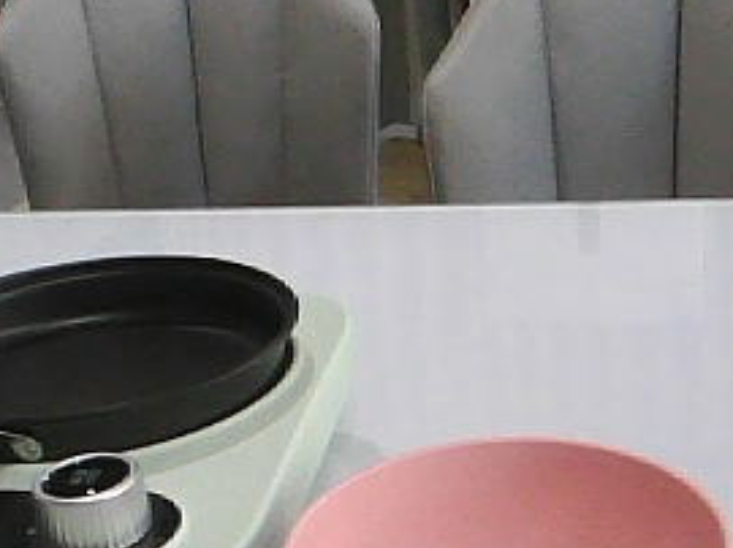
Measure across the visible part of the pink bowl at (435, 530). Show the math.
Actual span ≈ 13.0 cm
Edge pixels: (292, 535), (732, 547)
Apparent span = √((732 - 292)² + (547 - 535)²) = 440 px
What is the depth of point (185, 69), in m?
1.810
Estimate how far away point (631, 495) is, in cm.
43.9
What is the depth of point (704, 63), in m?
1.329
